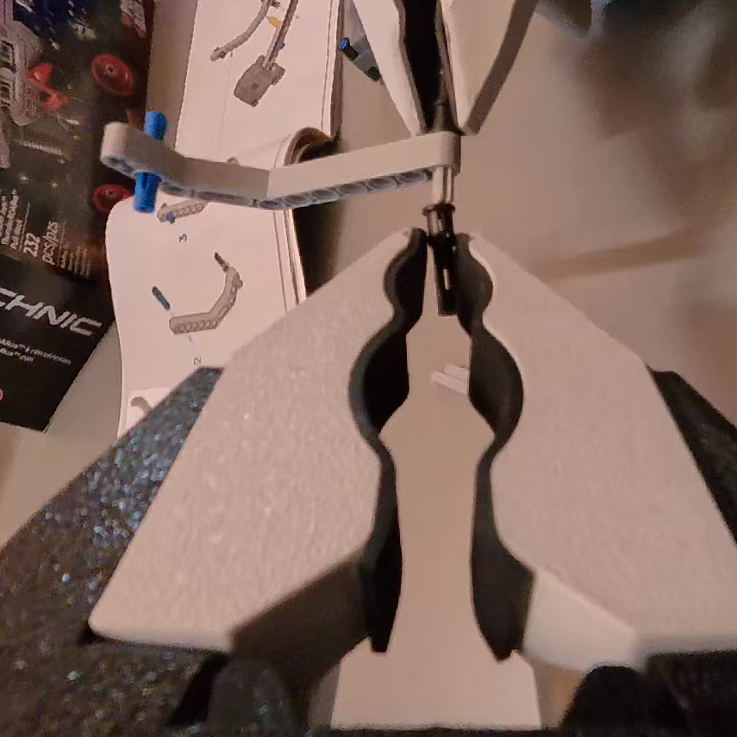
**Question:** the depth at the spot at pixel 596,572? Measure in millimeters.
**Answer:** 70 mm

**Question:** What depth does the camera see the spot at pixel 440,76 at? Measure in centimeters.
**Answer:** 15.4 cm

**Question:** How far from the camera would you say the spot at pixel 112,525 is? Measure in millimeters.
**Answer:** 79 mm

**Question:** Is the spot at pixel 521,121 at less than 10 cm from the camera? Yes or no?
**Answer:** no

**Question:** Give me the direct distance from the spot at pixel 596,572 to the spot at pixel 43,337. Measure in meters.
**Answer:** 0.383 m

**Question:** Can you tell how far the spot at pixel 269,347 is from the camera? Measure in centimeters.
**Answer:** 10.3 cm

